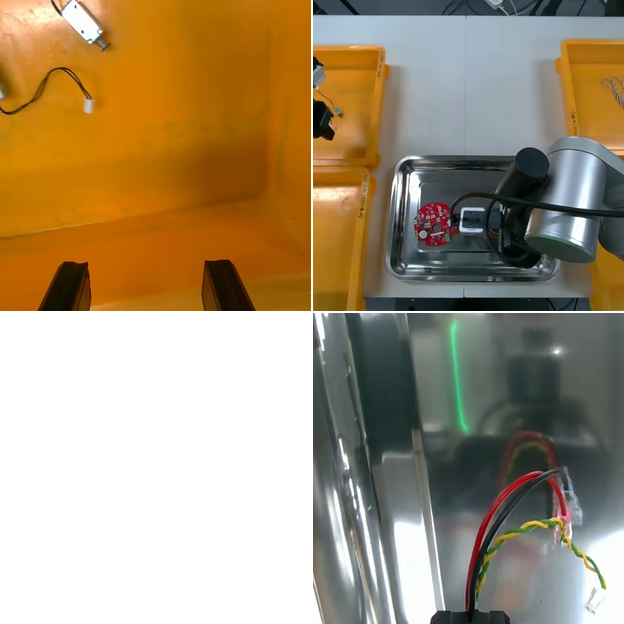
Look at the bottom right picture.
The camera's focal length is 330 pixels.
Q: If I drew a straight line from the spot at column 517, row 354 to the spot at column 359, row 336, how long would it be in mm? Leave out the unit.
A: 67
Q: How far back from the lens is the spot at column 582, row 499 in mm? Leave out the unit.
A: 141
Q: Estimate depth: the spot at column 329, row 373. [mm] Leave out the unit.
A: 142
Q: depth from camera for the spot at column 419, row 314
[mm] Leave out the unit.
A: 132
